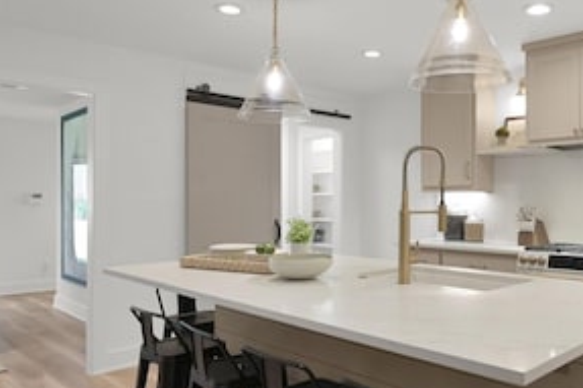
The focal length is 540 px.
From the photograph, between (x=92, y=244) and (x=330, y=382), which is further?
(x=92, y=244)

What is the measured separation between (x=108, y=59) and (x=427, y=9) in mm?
2482

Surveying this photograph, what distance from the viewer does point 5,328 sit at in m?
6.06

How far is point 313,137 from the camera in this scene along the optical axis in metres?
6.73

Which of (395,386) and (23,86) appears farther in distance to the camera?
(23,86)

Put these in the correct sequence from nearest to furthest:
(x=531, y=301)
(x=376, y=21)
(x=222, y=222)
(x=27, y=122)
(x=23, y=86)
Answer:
(x=531, y=301)
(x=376, y=21)
(x=23, y=86)
(x=222, y=222)
(x=27, y=122)

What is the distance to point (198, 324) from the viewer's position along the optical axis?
291cm

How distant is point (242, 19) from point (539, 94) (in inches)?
83.6

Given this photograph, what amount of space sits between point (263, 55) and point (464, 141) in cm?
180

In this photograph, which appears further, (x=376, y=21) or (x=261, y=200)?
(x=261, y=200)

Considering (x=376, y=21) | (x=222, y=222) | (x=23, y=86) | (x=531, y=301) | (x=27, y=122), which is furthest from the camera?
(x=27, y=122)

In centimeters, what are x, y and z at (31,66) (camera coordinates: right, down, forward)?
(-169, -87, 416)

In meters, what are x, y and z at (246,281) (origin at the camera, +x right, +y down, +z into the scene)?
(-0.16, 0.38, 2.45)

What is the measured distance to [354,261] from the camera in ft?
10.1

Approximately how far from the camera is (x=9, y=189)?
8.27 metres

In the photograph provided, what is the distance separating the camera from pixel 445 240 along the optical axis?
4.58 metres

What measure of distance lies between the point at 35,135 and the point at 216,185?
4527mm

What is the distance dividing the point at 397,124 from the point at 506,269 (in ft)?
7.67

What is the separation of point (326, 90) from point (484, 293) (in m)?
4.09

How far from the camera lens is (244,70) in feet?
16.7

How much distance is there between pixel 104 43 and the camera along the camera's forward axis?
4.42 meters

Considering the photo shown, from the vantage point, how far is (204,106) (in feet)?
16.1

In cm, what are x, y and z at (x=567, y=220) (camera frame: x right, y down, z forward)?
(219, 21, 394)
